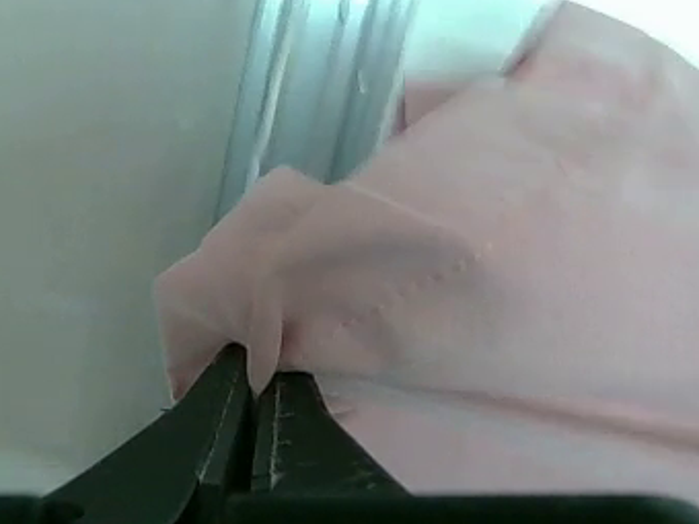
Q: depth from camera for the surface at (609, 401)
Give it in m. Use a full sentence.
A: Looking through the camera, the surface at (609, 401) is about 0.258 meters away.
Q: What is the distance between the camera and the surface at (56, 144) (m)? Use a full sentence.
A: The camera sees the surface at (56, 144) at a depth of 0.306 meters.
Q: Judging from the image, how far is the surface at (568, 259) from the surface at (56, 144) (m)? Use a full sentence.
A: The vector from the surface at (568, 259) to the surface at (56, 144) has a length of 0.194 meters.
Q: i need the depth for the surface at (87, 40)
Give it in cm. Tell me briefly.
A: The depth of the surface at (87, 40) is 29.0 centimeters.
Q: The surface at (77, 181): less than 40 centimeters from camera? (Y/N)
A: Y
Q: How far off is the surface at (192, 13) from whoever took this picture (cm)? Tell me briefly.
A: The depth of the surface at (192, 13) is 28.9 centimeters.
